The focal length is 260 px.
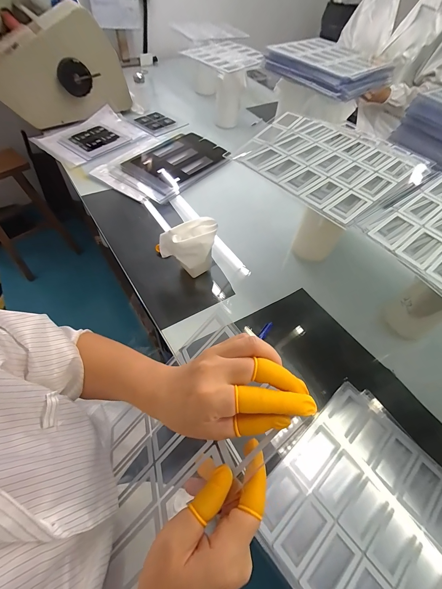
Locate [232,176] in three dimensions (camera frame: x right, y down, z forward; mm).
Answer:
(37, -394, 863)

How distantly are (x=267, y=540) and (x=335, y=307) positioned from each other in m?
0.68

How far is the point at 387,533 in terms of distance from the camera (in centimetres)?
34.6

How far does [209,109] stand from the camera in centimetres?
114.2

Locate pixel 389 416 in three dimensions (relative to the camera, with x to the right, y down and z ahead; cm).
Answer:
(28.3, 20.4, 43.4)

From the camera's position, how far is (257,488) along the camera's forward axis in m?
0.20

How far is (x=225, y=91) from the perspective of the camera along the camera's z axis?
996mm

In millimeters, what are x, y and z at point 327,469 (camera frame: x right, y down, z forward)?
(158, 259, 382)

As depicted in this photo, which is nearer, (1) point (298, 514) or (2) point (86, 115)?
(1) point (298, 514)

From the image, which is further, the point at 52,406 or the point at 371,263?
the point at 371,263

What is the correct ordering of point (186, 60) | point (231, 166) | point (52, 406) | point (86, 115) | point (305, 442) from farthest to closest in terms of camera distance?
point (186, 60), point (86, 115), point (231, 166), point (305, 442), point (52, 406)

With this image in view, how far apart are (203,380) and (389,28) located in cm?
160.2

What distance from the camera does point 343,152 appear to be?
48.7 cm

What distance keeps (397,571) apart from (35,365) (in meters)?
0.50

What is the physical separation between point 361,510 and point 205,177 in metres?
0.88

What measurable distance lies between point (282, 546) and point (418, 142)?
90.4 centimetres

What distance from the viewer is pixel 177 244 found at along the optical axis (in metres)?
0.51

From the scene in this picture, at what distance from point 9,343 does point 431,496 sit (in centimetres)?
58.0

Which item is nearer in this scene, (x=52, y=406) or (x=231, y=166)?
(x=52, y=406)

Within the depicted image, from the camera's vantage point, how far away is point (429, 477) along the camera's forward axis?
1.266 feet

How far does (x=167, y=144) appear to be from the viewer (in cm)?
92.2

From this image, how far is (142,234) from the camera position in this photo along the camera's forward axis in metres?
0.92

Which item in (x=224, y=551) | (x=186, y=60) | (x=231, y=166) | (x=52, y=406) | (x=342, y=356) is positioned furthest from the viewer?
(x=186, y=60)
